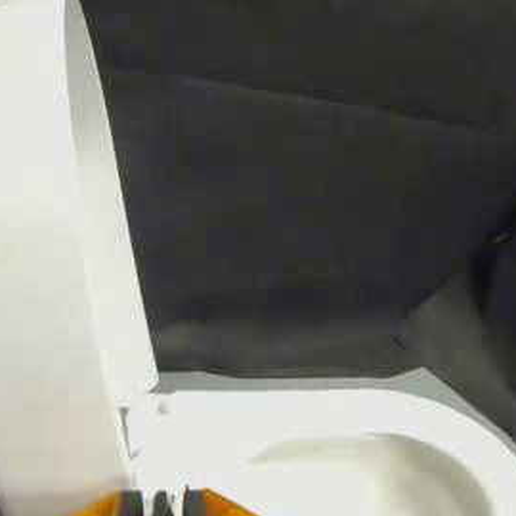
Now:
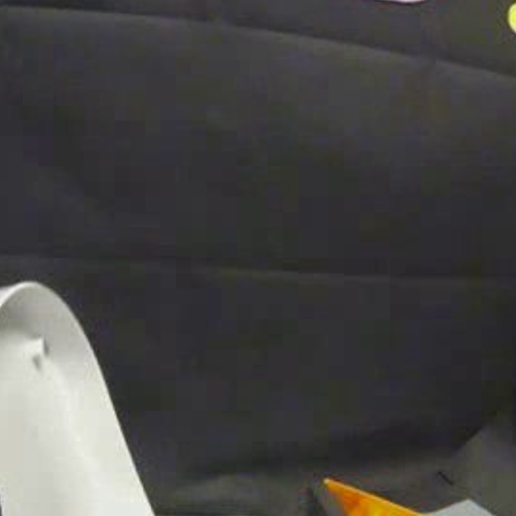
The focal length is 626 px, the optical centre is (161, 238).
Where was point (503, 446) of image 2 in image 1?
[457, 314]
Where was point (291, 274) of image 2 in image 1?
[270, 102]
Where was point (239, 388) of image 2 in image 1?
[202, 226]
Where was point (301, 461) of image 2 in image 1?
[254, 313]
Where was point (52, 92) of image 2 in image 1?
out of view
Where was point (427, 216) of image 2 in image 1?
[411, 59]
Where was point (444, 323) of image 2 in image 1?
[413, 174]
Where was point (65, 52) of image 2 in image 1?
out of view
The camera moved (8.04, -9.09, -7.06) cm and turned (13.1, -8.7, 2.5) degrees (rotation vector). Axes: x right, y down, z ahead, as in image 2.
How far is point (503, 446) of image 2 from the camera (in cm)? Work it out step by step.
Match in image 1: (457, 314)
Lens distortion: too large to triangulate
Depth by eye ≈ 110.4 cm
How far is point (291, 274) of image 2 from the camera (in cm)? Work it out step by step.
Match in image 1: (270, 102)
Lens distortion: too large to triangulate
Depth by eye ≈ 89.2 cm
